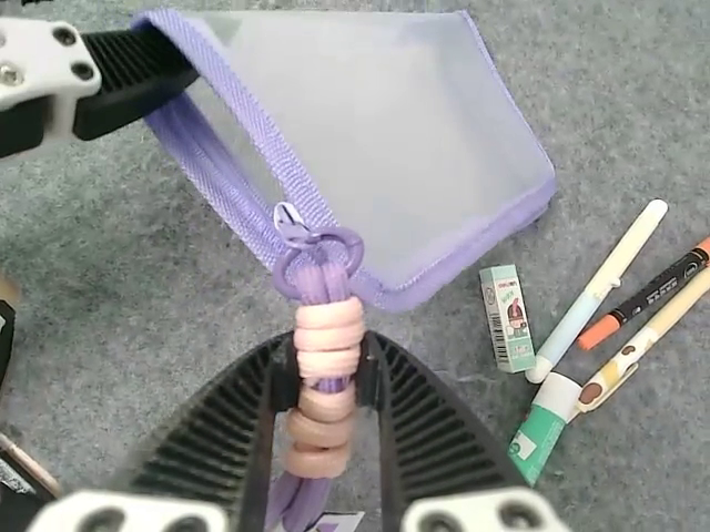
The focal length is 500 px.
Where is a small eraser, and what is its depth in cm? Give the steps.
Location: (506, 315)
Endpoints: (497, 266), (518, 372)
Apparent span = √((518 - 497)² + (372 - 266)²) = 108 px
Actual span ≈ 6.0 cm
Distance = focal length · actual span / apparent span = 500 · 6.0 / 108 = 27.8 cm
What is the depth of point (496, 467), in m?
0.086
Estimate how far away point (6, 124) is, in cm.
12.6
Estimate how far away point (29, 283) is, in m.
0.261
